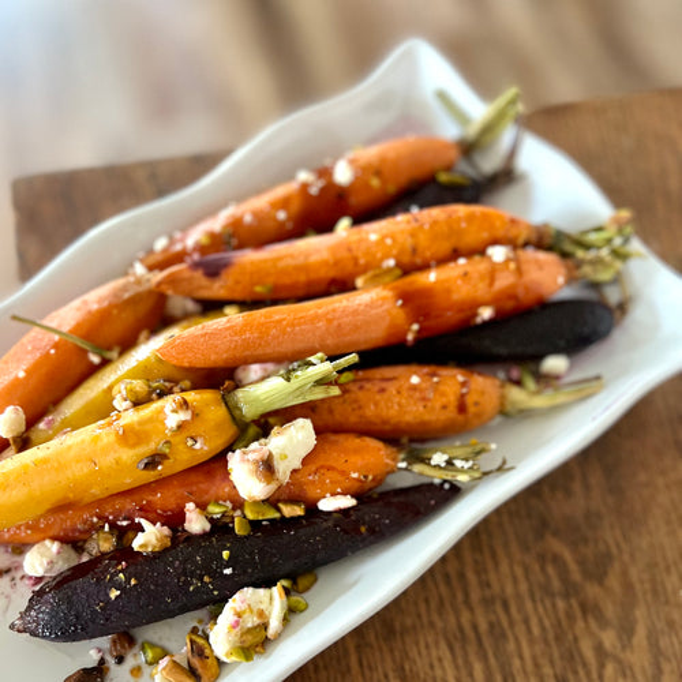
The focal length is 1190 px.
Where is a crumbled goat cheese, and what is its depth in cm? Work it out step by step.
Pixel: (270, 460)
Endpoints: (236, 487), (311, 426)
Size in pixels = √((311 - 236)² + (487 - 426)²) = 97 px
True size ≈ 2.8 cm
Distance from the camera = focal length × true size / size in pixels = 1190 × 2.8 / 97 = 34.4 cm
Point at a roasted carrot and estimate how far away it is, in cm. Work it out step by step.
Pixel: (375, 311)
Endpoints: (162, 356), (572, 270)
Size in pixels = √((572 - 162)² + (356 - 270)²) = 419 px
True size ≈ 13.0 cm
Distance from the camera = focal length × true size / size in pixels = 1190 × 13.0 / 419 = 36.9 cm
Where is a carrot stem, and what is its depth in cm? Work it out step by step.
Pixel: (288, 388)
Endpoints: (229, 409), (358, 359)
Size in pixels = √((358 - 229)² + (409 - 359)²) = 138 px
True size ≈ 4.0 cm
Distance from the camera = focal length × true size / size in pixels = 1190 × 4.0 / 138 = 34.5 cm
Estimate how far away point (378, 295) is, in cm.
37.0
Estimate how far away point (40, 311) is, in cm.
37.9
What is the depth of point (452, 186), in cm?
41.9
